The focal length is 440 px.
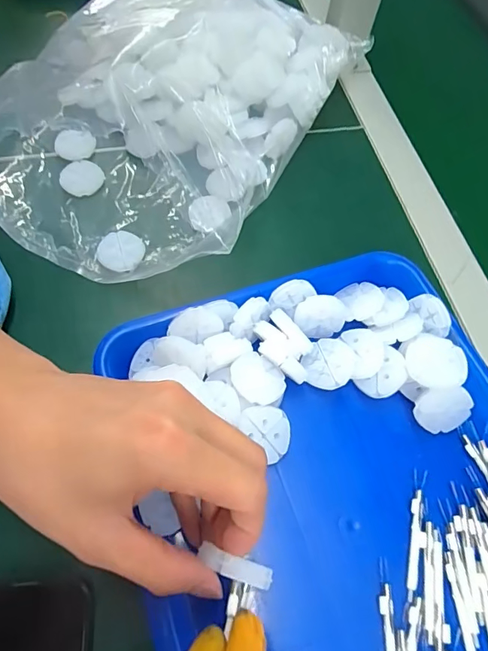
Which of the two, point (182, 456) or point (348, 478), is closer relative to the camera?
point (182, 456)

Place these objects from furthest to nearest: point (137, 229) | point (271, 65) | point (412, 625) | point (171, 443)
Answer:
point (271, 65) → point (137, 229) → point (412, 625) → point (171, 443)

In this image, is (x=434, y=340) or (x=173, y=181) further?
(x=173, y=181)

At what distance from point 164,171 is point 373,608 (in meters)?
0.363

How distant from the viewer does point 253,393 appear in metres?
0.285

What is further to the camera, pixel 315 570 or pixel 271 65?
pixel 271 65

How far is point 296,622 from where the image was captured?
25.5 centimetres

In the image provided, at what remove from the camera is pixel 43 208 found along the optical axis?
37.9 centimetres

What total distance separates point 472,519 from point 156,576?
19.4 cm

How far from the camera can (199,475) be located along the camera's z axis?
0.586 ft

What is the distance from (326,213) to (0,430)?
1.081 feet

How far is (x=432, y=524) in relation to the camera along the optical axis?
10.91 inches

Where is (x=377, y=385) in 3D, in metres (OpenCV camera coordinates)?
(0.086, 0.038, 0.297)

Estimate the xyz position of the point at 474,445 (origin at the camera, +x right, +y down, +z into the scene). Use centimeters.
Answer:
(14.8, 7.7, 30.0)

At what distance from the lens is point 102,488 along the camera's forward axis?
0.179 meters

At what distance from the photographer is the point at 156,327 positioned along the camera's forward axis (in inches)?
11.86

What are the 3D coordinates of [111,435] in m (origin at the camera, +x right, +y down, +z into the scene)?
(-0.054, 0.044, 0.178)

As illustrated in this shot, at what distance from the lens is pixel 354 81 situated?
0.490m

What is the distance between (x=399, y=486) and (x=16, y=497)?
21.8 centimetres

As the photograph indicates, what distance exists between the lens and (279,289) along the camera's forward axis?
0.313 m

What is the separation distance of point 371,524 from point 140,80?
1.390 ft

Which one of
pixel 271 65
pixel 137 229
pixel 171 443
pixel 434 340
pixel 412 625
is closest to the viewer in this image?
pixel 171 443

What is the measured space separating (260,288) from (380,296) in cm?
8.8
